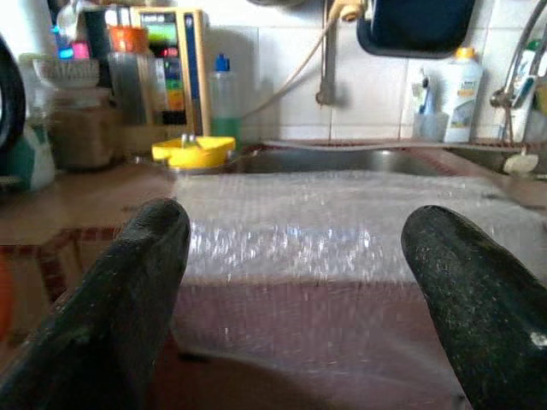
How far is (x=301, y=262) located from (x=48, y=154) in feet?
1.508

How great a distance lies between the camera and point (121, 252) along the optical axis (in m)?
0.071

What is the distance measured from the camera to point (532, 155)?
88.4 cm

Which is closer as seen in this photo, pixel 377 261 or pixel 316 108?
pixel 377 261

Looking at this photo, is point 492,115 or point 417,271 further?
point 492,115

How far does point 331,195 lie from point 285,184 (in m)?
0.077

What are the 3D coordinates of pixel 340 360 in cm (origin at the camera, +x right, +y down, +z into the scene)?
(9.7, 23.2, 51.0)

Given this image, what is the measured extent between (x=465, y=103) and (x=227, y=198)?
713 mm

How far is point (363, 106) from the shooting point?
92.5 centimetres

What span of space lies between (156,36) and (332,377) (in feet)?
2.326

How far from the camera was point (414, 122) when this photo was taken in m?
0.865

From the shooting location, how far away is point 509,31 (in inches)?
34.39

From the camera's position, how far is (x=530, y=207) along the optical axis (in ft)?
1.573

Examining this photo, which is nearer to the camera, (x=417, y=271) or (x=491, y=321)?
(x=491, y=321)

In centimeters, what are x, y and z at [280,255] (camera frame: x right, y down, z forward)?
(0.6, 5.9, 39.9)

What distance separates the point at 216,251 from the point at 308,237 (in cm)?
10.9

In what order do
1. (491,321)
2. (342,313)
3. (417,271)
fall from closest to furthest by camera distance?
(491,321), (417,271), (342,313)

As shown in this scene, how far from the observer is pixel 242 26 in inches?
33.24

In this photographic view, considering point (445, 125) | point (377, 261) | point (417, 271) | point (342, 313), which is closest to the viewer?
point (417, 271)

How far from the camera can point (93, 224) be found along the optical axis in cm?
43.3

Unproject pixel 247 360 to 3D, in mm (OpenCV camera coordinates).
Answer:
(-44, 242, 535)

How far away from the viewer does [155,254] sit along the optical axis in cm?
7.5

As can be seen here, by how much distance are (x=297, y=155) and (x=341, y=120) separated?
0.179 metres
